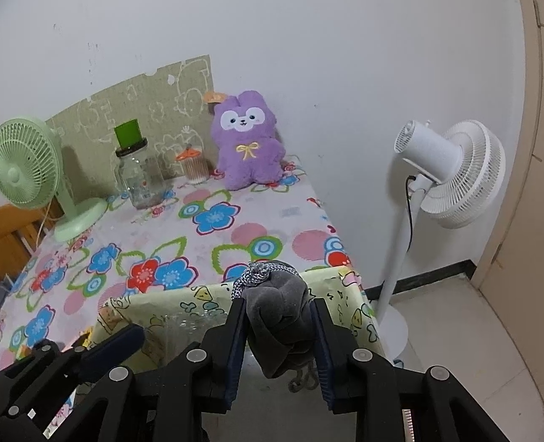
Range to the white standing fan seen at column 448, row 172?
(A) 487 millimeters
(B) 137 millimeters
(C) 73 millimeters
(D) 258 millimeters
A
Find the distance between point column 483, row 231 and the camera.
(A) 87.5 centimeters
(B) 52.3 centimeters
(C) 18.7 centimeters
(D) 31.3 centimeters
A
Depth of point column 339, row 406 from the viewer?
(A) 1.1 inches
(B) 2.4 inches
B
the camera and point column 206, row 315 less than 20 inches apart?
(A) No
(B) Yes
B
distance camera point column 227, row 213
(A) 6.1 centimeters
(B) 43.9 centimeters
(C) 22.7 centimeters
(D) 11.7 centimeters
B
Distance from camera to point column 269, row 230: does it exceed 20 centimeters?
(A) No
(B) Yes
B
